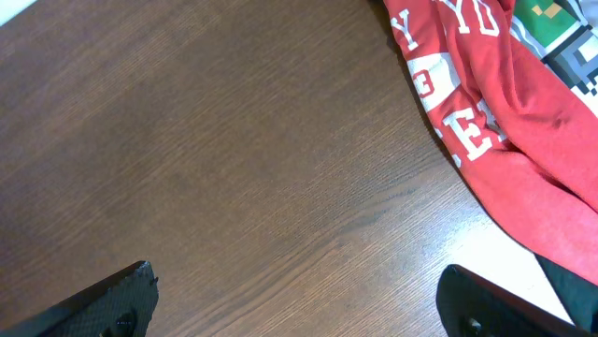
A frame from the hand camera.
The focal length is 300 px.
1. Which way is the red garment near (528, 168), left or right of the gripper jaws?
right
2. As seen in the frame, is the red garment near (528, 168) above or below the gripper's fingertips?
above
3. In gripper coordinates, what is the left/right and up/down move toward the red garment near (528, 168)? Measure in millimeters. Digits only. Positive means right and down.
(228, 53)
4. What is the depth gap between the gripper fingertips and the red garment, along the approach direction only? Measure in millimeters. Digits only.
199
